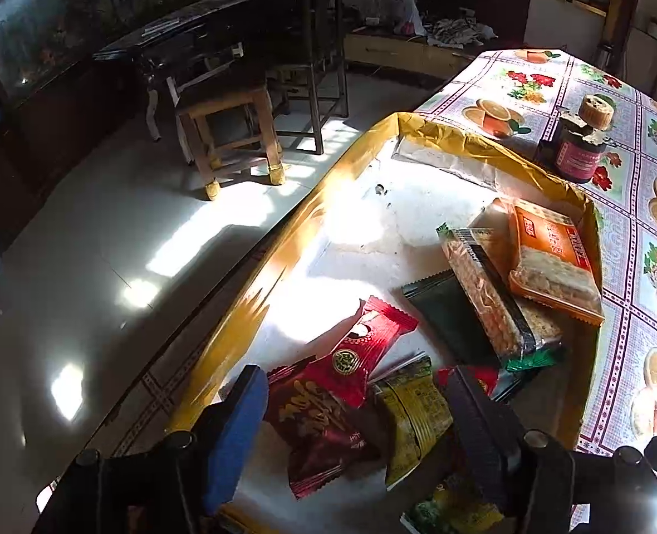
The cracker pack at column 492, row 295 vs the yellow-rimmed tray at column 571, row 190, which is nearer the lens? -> the cracker pack
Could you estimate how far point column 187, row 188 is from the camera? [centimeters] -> 157.7 centimeters
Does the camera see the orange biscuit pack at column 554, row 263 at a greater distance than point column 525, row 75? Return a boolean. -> false
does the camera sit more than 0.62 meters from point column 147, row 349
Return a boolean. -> true
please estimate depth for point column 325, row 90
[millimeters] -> 1824 millimeters
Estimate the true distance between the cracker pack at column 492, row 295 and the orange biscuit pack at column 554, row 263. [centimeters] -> 4.6 centimeters
